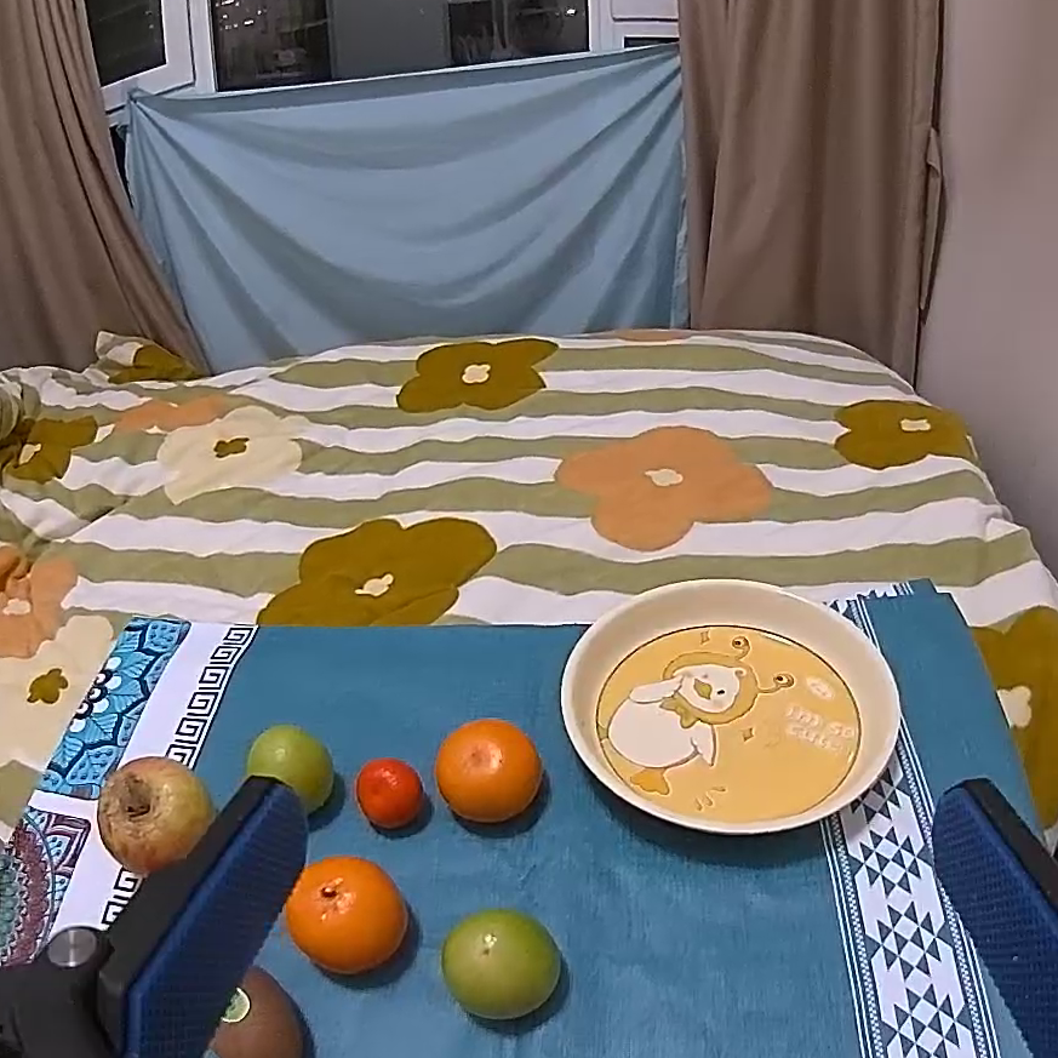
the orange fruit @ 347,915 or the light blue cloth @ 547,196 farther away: The light blue cloth
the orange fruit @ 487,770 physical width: 5.6 centimetres
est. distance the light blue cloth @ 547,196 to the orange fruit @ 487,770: 145.1 centimetres
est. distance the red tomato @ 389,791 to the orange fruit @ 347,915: 8.6 centimetres
